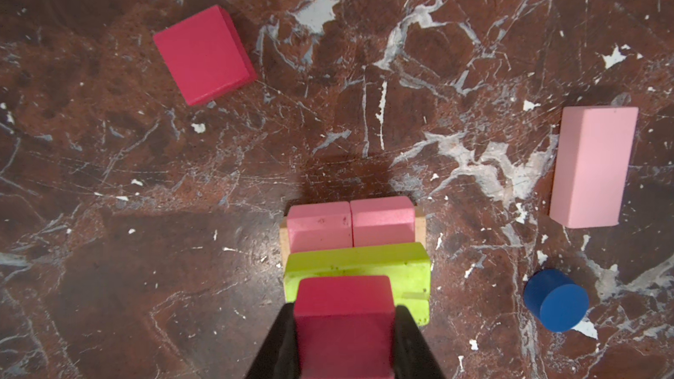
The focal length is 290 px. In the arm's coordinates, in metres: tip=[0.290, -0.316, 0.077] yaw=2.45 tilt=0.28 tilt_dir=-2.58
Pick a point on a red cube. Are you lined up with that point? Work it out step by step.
Red cube: at (344, 343)
Spot straight below the gripper: (349, 326)
Offset right in the image ≈ -0.003 m
Offset up in the image ≈ 0.002 m
Image right, in the arm's axes = (cos(yaw), sin(yaw)) = (cos(2.45), sin(2.45)) = (-0.770, 0.638)
Image up, in the arm's axes = (-sin(yaw), cos(yaw)) = (-0.638, -0.770)
Move = offset right × image right + offset up × image up = -0.003 × (-0.770, 0.638) + 0.002 × (-0.638, -0.770) = (0.001, -0.003) m
New position = tip + move = (0.290, -0.316) + (0.001, -0.003) = (0.291, -0.319) m
Distance to move = √(0.001² + (-0.003)²) = 0.003 m
Lined up (within 0.02 m)? 0.003 < 0.02, so yes
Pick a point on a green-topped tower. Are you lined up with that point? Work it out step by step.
Green-topped tower: at (356, 263)
Spot straight below the gripper: (349, 326)
Offset right in the image ≈ 0.006 m
Offset up in the image ≈ 0.006 m
Image right, in the arm's axes = (cos(yaw), sin(yaw)) = (cos(2.45), sin(2.45)) = (-0.770, 0.638)
Image up, in the arm's axes = (-sin(yaw), cos(yaw)) = (-0.638, -0.770)
Move = offset right × image right + offset up × image up = 0.006 × (-0.770, 0.638) + 0.006 × (-0.638, -0.770) = (-0.008, -0.001) m
New position = tip + move = (0.290, -0.316) + (-0.008, -0.001) = (0.282, -0.317) m
Distance to move = √((-0.008)² + (-0.001)²) = 0.008 m
Lined up (within 0.02 m)? 0.008 < 0.02, so yes
